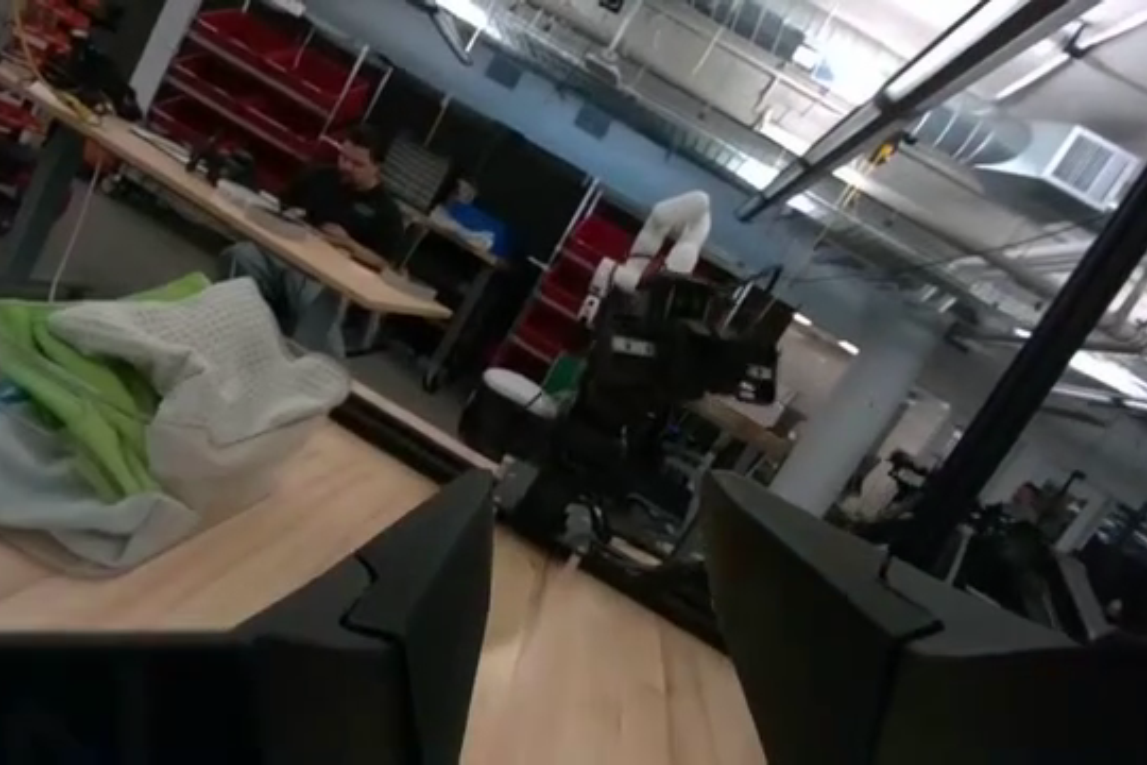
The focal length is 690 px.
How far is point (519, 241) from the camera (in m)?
4.61
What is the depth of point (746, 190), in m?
4.91
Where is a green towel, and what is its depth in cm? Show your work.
Location: (100, 417)
Edges: (15, 301), (154, 478)
Span in pixels = √((154 - 15)² + (478 - 301)²) = 225 px
True span ≈ 13.5 cm
Depth = focal length · true span / span in pixels = 690 · 13.5 / 225 = 41.4 cm
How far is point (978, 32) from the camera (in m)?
2.34
